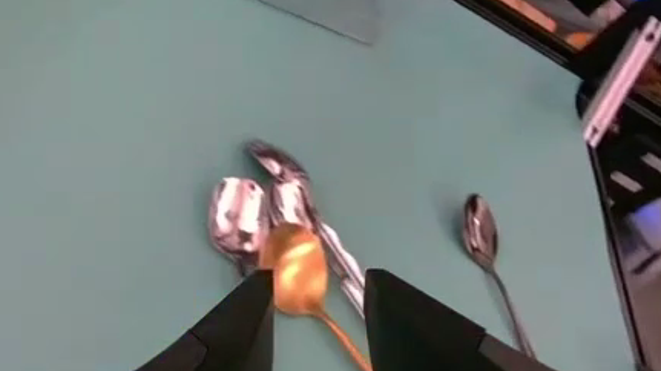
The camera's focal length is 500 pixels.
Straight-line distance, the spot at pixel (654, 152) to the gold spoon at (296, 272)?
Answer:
632 mm
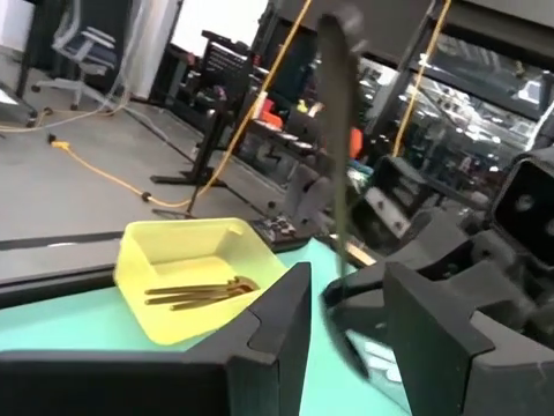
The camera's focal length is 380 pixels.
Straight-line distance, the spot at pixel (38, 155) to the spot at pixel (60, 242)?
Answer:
998 mm
